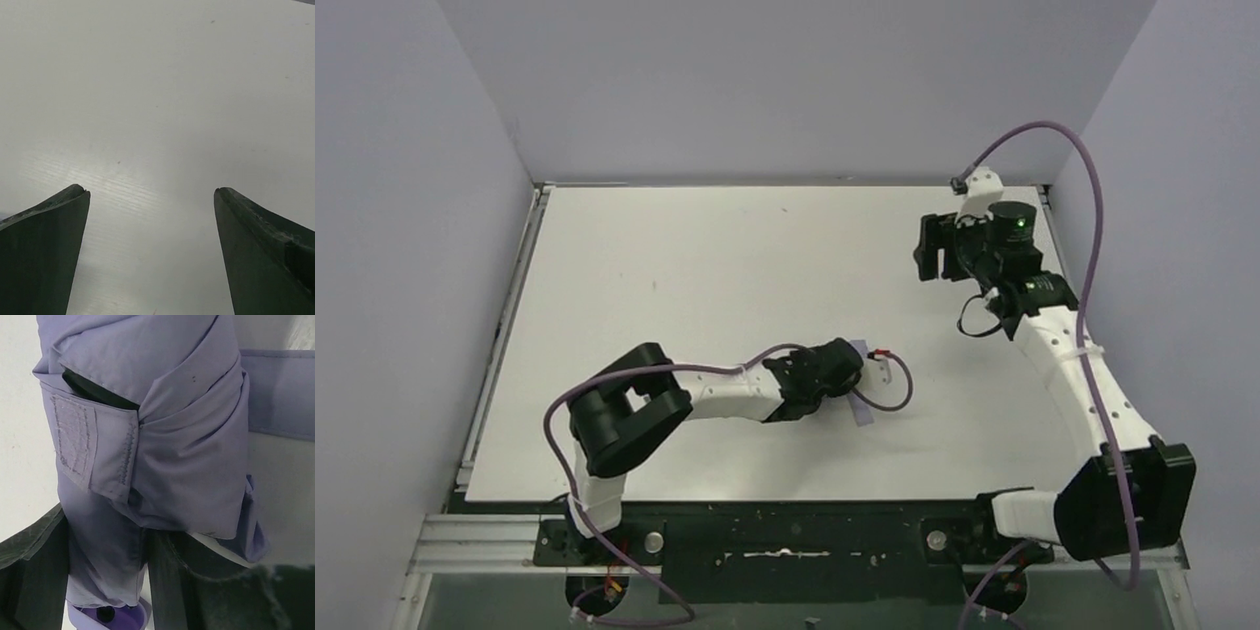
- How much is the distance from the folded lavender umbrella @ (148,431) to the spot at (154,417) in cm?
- 0.5cm
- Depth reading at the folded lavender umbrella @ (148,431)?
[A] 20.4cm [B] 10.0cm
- B
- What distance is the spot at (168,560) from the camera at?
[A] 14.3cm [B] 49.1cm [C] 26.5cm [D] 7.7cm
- D
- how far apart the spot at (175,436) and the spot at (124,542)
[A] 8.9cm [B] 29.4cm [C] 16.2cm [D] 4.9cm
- D
